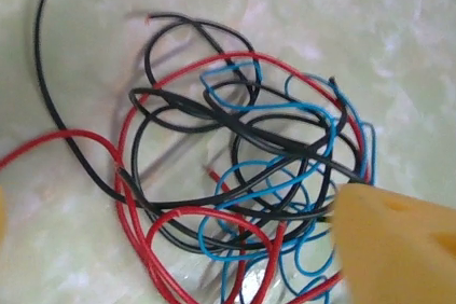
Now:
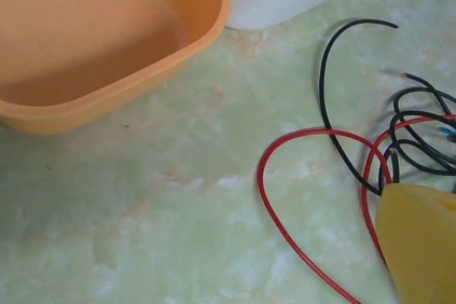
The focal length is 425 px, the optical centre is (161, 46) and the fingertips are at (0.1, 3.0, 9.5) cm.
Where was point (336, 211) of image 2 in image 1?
[86, 241]
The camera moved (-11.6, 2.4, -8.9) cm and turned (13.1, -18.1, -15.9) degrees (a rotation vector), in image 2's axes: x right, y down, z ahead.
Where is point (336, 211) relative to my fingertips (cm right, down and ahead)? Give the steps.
In image 1: (86, 241)
Lens distortion: small
Corrected for the turn = (86, 241) rotated by (-13.1, 18.1, 15.9) degrees = (148, 353)
Disparity in x = 148 - 336 = -188 px
Pixels from centre = 148 - 161 = -13 px
Depth = (focal length × move right - pixels from centre × move ahead) / disparity = (425 × (-11.6) - (-13) × (-8.9)) / (-188) = (-4930 - 115.7) / (-188) = -5045.7 / (-188) = 26.8 cm
Right of the camera ≈ 11.2 cm
Down from the camera ≈ 10.6 cm
Offset = (right, down, depth) - fingertips = (11.2, 10.6, 26.8) - (0.1, 3.0, 9.5) = (11.1, 7.6, 17.3) cm
Would closing now pinch that exact spot? no
